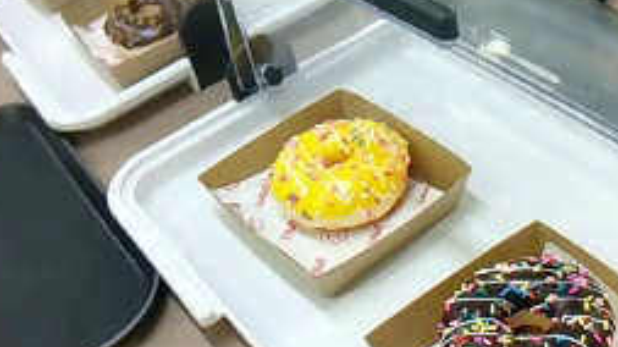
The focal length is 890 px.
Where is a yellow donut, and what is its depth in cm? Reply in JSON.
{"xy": [338, 172], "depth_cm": 56.8}
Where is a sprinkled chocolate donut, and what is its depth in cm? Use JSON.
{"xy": [528, 328], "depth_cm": 44.0}
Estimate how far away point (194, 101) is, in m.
0.726
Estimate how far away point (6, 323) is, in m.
0.563
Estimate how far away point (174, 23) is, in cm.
78.1
